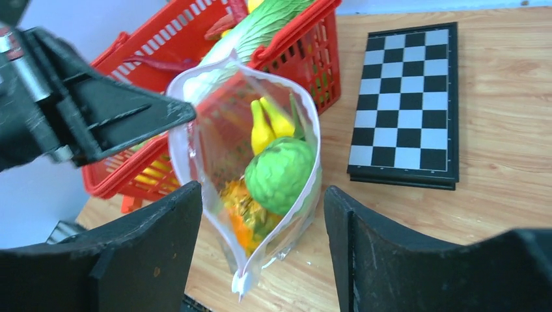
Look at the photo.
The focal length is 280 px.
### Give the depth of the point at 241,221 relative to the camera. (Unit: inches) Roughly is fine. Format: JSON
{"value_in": 11}

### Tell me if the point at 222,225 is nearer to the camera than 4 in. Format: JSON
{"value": false}

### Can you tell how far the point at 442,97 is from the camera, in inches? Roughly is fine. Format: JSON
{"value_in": 18}

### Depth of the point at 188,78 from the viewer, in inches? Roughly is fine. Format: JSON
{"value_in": 9}

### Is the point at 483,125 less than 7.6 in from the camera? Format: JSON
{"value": false}

